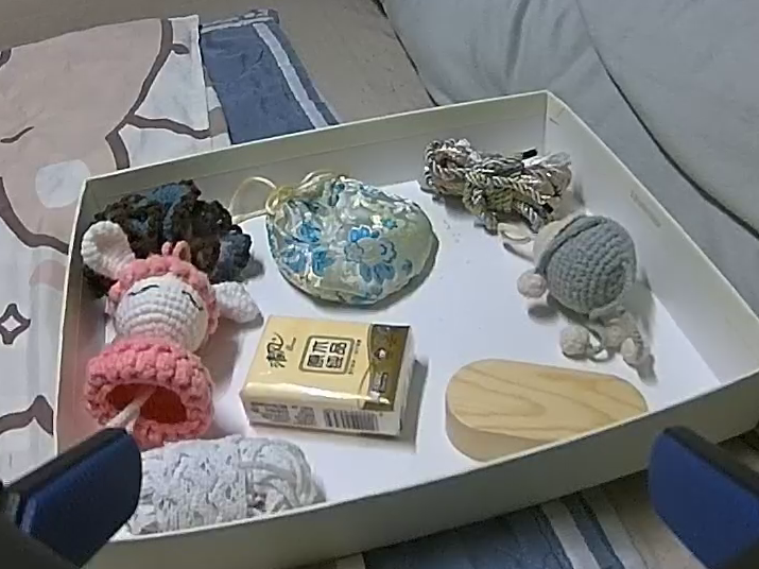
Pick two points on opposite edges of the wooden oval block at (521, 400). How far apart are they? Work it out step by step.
True span ≈ 7.7 cm
Edges: (446, 421), (614, 376)
Apparent span = sqrt((614 - 446)^2 + (421 - 376)^2) = 174 px
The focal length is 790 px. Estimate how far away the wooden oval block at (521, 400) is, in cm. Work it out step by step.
Distance = focal length * true span / apparent span = 790 * 7.7 / 174 = 35.0 cm
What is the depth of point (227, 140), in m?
0.546
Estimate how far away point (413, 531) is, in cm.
29.6
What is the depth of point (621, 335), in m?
0.374
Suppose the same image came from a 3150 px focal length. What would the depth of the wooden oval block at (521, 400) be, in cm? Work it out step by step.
Distance = focal length * true span / apparent span = 3150 * 7.7 / 174 = 139.4 cm
